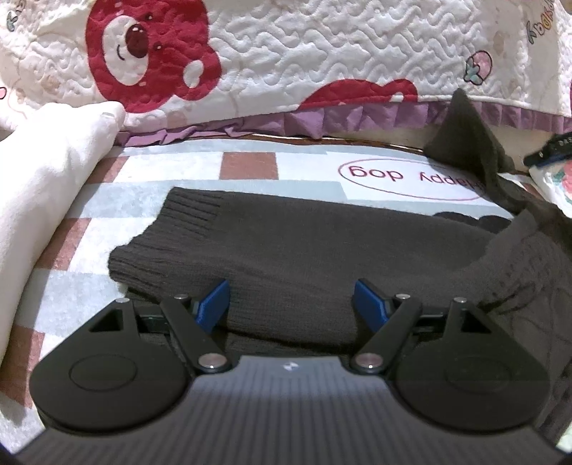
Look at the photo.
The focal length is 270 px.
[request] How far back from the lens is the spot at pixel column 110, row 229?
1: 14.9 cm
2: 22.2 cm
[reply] 2
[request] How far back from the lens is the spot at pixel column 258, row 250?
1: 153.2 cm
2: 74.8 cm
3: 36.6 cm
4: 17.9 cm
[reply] 4
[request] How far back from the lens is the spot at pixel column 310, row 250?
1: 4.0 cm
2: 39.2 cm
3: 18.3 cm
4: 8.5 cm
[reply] 3
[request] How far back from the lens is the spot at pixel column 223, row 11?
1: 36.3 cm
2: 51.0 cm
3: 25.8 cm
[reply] 3
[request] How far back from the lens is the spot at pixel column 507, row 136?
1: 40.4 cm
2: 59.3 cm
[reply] 1
